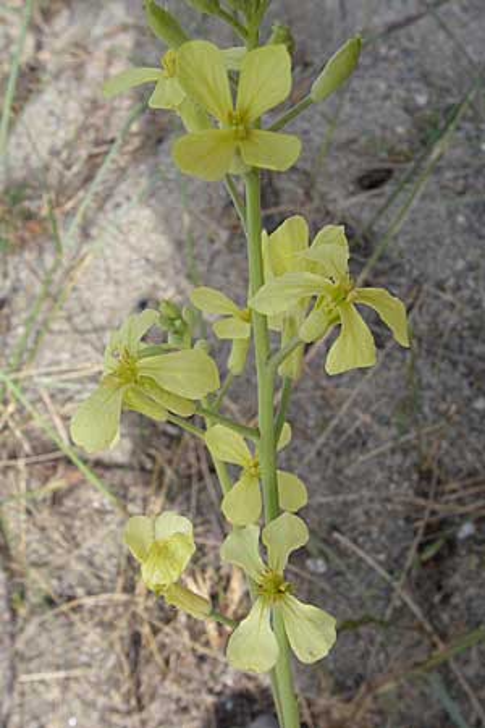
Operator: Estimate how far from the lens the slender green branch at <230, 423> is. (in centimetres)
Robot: 22.2 cm.
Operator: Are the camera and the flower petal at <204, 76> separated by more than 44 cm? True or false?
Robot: False.
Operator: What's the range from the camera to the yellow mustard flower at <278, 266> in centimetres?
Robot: 22.4 cm.
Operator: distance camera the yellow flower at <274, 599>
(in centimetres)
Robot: 22.5 cm.
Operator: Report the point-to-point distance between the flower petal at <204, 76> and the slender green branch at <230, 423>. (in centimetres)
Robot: 5.7 cm.
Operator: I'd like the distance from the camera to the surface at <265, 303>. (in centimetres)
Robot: 20.6 cm.
